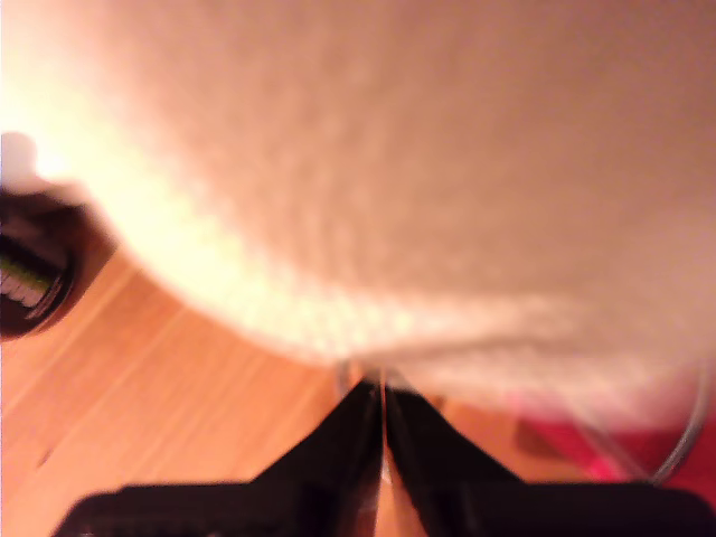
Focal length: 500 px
depth from camera for the point at x=158, y=476 about 22.4 centimetres
The point at x=441, y=454 — depth? about 8.7 centimetres
How far does the point at x=171, y=346 sit from the point at x=311, y=488? about 21.6 centimetres
I need to know which of the point at x=175, y=462 and the point at x=669, y=431 is farther from the camera. the point at x=175, y=462
distance the point at x=85, y=312 and the point at x=175, y=462 about 11.3 centimetres
